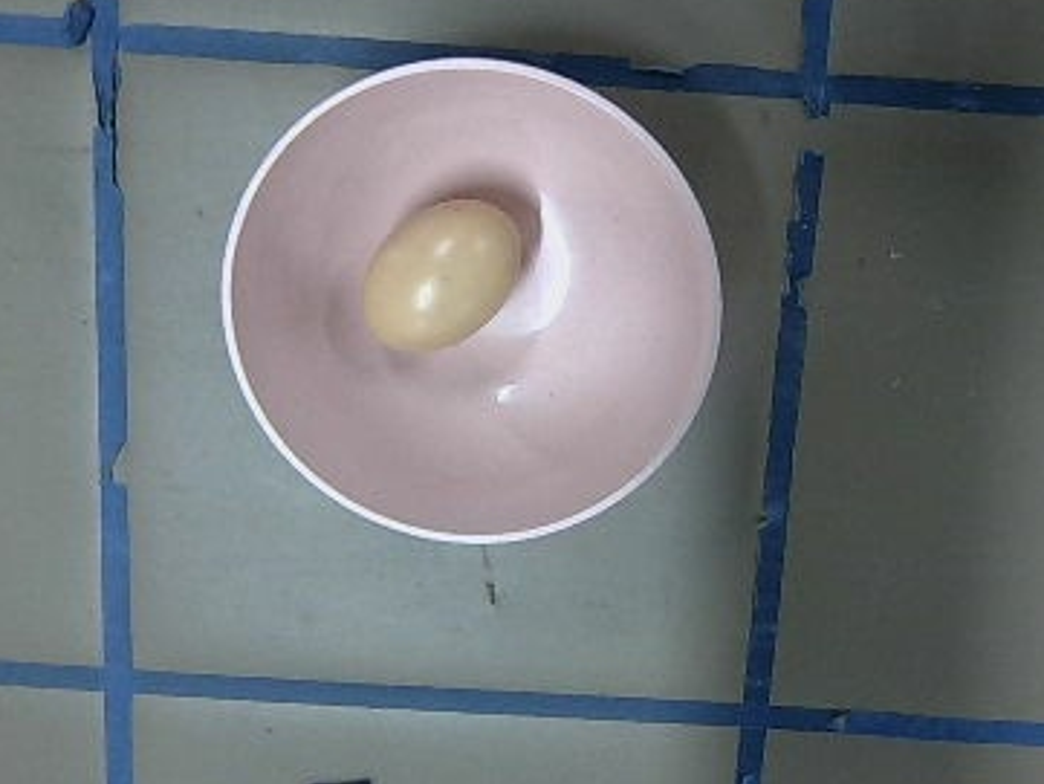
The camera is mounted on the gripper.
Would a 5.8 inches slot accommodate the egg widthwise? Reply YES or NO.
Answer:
YES
